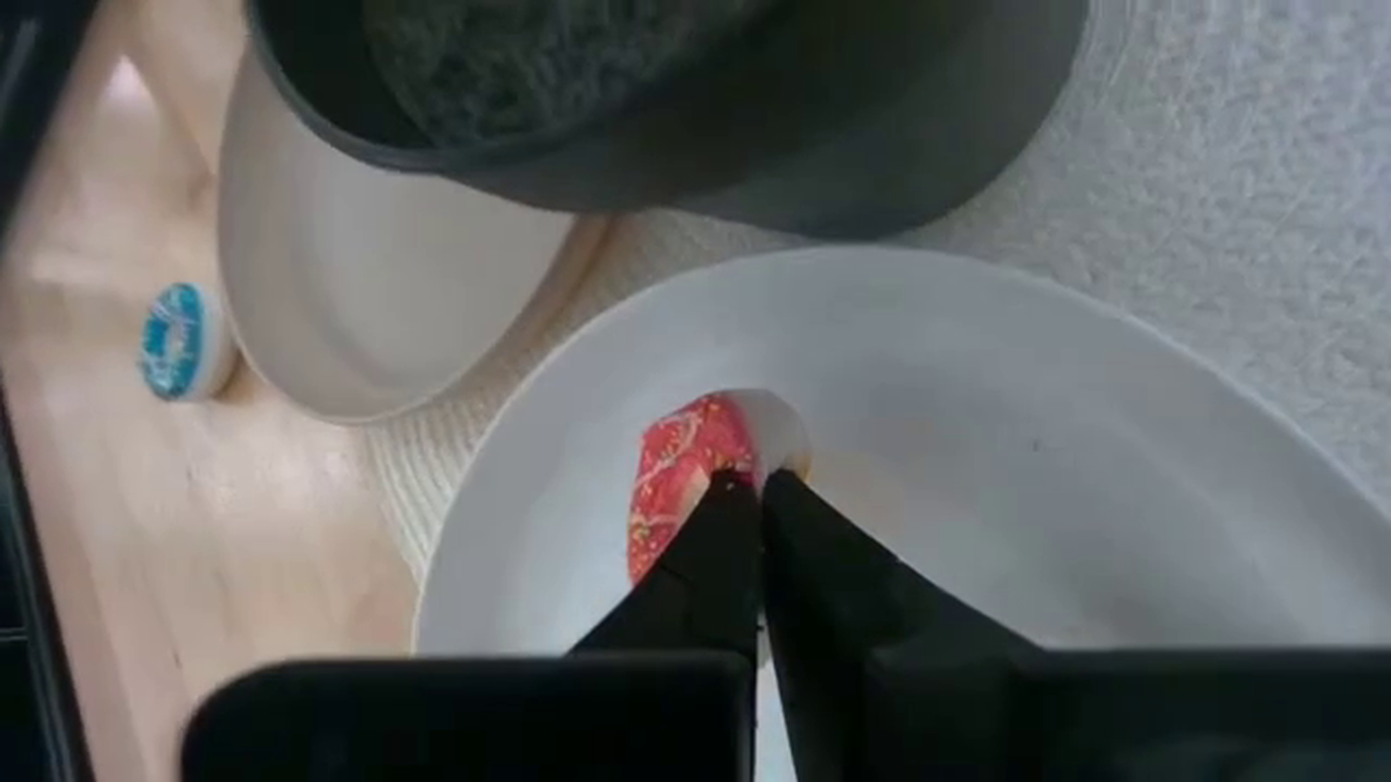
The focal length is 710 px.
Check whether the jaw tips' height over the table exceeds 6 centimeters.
Nope

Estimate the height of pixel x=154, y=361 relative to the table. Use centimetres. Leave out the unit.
1.7

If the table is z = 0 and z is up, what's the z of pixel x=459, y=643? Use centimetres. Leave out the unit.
1.6

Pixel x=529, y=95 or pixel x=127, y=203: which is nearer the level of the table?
pixel x=127, y=203

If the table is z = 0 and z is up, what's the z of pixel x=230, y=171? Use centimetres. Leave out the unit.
2.0

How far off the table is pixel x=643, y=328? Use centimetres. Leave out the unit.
1.9

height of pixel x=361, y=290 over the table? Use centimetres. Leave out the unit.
0.0

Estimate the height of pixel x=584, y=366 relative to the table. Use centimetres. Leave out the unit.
2.0

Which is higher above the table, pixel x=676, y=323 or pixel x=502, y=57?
pixel x=502, y=57

